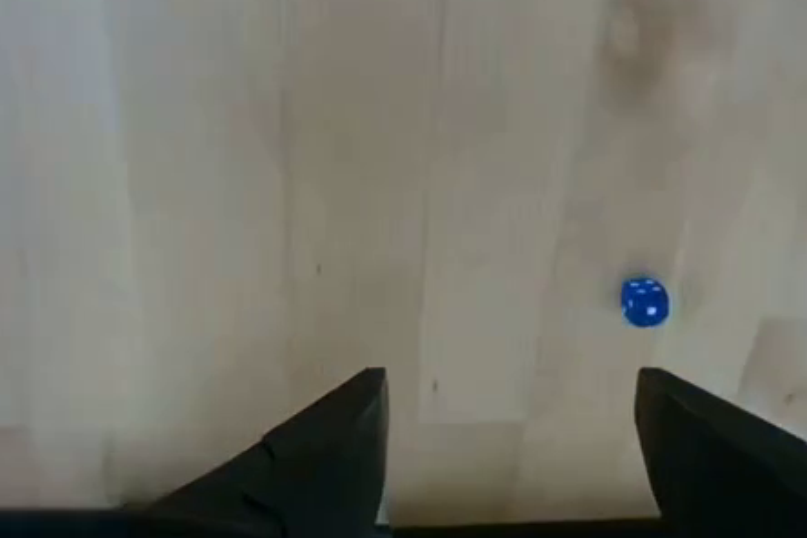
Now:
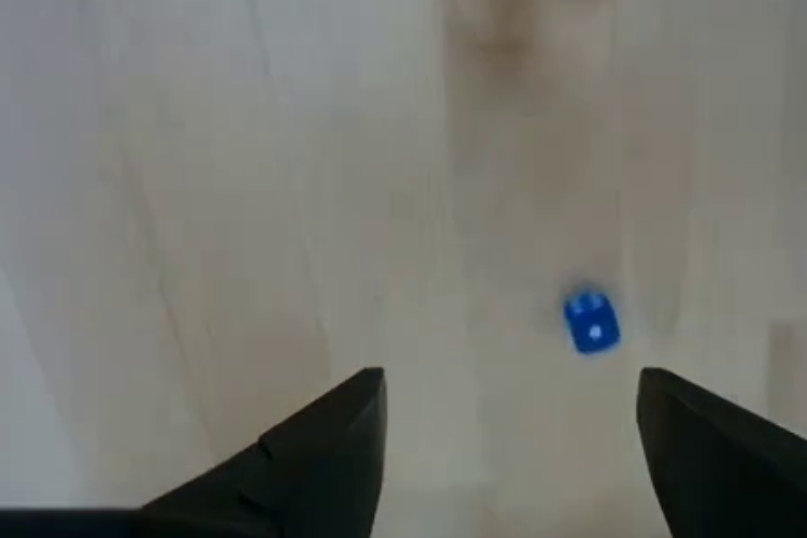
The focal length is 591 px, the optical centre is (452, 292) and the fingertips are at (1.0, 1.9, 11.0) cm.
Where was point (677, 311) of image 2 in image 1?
[701, 299]
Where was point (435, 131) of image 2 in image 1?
[567, 128]
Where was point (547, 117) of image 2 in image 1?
[656, 134]
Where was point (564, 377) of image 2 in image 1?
[611, 341]
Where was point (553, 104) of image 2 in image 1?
[663, 124]
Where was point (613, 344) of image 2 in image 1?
[661, 320]
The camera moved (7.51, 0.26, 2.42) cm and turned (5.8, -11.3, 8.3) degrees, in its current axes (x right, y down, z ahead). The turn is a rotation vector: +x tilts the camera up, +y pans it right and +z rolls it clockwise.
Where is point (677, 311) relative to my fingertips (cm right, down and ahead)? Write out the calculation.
Match in image 1: (701, 299)
Lens distortion: small
Corrected for the turn = (701, 299) rotated by (-5.8, 11.3, -8.3) degrees = (856, 314)
Disparity in x = 856 − 677 = 179 px
Pixels from centre = 856 − 452 = 404 px
Depth = (focal length × move right − pixels from centre × move ahead) ÷ disparity = (591 × 7.51 − 404 × 2.42) ÷ 179 = (4438.41 − 977.68) ÷ 179 = 3460.73 ÷ 179 = 19.3 cm
Right of the camera = (x − centre x) × depth ÷ focal length = (677 − 452) × 19.3 ÷ 591 = 7.3 cm
Down from the camera = (y − centre y) × depth ÷ focal length = (311 − 292) × 19.3 ÷ 591 = 0.6 cm
Offset = (right, down, depth) − fingertips = (7.3, 0.6, 19.3) − (1.0, 1.9, 11.0) = (6.3, -1.3, 8.3) cm
Is that point where the fingertips would close? no
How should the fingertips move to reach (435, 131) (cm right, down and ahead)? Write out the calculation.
Match in image 1: (567, 128)
Lens distortion: small
Corrected for the turn = (567, 128) rotated by (-5.8, 11.3, -8.3) degrees = (668, 160)
Disparity in x = 668 − 435 = 233 px
Pixels from centre = 668 − 452 = 216 px
Depth = (focal length × move right − pixels from centre × move ahead) ÷ disparity = (591 × 7.51 − 216 × 2.42) ÷ 233 = (4438.41 − 522.72) ÷ 233 = 3915.69 ÷ 233 = 16.8 cm
Right of the camera = (x − centre x) × depth ÷ focal length = (435 − 452) × 16.8 ÷ 591 = -0.5 cm
Down from the camera = (y − centre y) × depth ÷ focal length = (131 − 292) × 16.8 ÷ 591 = -4.6 cm
Offset = (right, down, depth) − fingertips = (-0.5, -4.6, 16.8) − (1.0, 1.9, 11.0) = (-1.5, -6.5, 5.8) cm
Is that point where the fingertips would close? no
